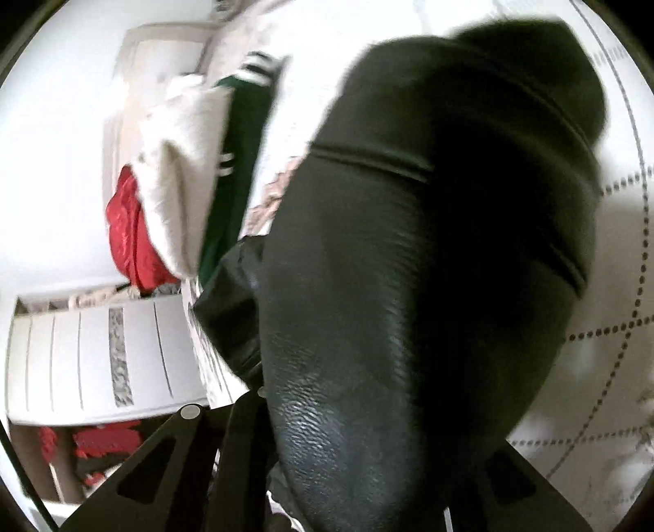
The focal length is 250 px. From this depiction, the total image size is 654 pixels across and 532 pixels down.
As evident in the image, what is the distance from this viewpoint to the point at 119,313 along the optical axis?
1.741 m

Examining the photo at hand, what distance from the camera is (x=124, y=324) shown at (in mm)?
1704

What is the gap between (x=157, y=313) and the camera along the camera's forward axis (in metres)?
1.951

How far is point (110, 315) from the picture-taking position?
1.682 m

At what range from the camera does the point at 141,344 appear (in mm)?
1667

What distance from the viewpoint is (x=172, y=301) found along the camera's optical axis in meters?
2.119

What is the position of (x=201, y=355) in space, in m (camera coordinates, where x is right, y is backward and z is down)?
(-0.543, -1.029, 0.345)

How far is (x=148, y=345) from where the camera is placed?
1.695m

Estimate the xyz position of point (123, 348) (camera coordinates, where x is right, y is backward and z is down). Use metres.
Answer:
(-1.621, -1.554, 0.561)

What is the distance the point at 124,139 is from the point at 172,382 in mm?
1782

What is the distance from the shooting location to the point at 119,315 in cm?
173.4

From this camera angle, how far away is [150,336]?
1757 mm

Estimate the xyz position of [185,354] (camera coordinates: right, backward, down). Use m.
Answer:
(-1.108, -1.805, 0.615)
